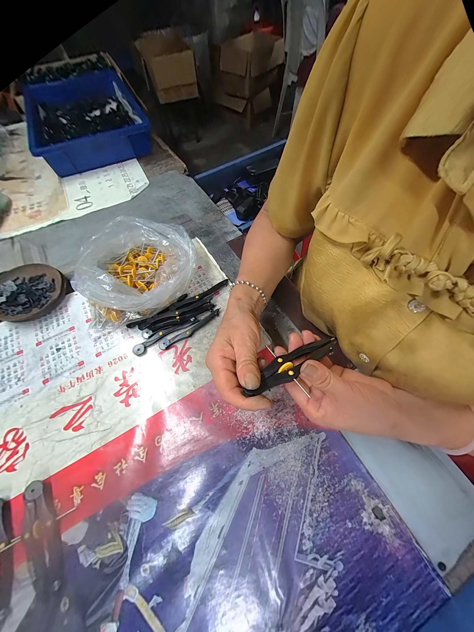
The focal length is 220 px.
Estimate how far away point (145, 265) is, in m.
0.333
